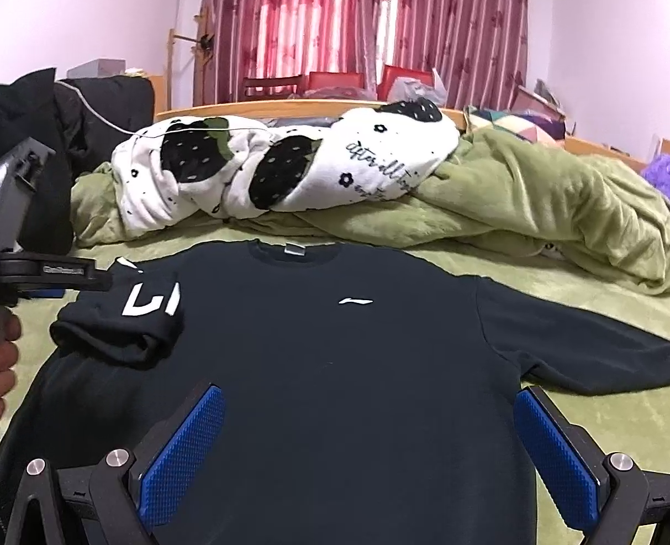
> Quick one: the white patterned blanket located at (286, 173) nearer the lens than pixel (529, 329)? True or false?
False
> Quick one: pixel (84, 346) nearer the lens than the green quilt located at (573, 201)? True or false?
True
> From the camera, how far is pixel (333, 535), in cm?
Its depth is about 19.8 centimeters.
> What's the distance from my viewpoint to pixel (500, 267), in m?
It's 0.595 meters away.
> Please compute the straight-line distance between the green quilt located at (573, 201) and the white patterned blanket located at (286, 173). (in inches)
Around 21.3 inches, point to point.
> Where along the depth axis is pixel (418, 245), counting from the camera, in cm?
The depth is 64.8 centimeters.
